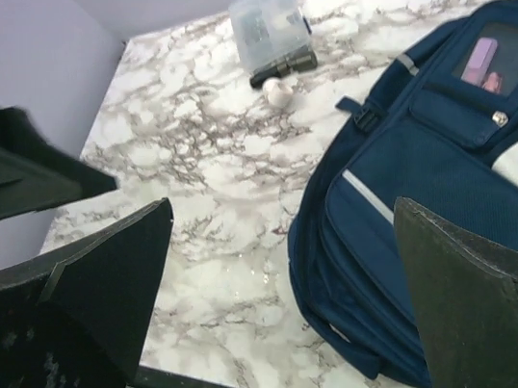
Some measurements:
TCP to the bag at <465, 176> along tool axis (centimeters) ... 14.9
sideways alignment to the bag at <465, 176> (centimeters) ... right by 17.7
